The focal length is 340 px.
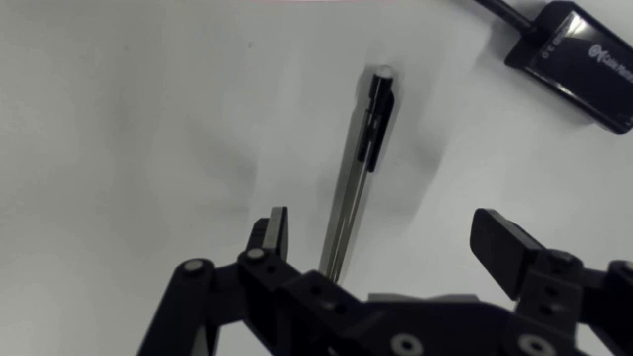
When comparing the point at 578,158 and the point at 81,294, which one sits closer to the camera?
the point at 578,158

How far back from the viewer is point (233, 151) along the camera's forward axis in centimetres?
16.0

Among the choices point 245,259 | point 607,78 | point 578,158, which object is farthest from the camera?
point 578,158

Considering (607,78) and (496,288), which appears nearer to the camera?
(607,78)

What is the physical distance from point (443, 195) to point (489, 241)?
38 millimetres

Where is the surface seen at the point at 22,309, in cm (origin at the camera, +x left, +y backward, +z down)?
(17.7, -20.8, 8.1)

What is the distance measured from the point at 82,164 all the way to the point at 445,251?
0.196 meters

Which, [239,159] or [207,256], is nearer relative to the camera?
[239,159]

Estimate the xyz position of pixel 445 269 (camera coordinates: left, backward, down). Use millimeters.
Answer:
(-80, -203, 55)

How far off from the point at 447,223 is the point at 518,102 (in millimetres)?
71

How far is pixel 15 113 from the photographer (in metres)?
0.148

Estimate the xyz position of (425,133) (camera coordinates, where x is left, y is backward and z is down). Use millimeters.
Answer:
(-53, -159, -21)

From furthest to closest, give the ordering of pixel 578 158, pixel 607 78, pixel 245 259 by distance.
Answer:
pixel 578 158
pixel 607 78
pixel 245 259

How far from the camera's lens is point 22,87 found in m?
0.143

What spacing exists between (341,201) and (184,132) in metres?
0.084

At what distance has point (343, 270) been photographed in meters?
0.201

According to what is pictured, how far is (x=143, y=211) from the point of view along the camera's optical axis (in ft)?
0.576

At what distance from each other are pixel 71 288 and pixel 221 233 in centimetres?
10.1

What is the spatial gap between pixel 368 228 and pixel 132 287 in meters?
0.145

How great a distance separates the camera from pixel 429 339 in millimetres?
74

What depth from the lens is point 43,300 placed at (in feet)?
0.674

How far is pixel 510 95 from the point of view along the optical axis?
0.151 meters

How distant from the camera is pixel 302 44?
138 mm
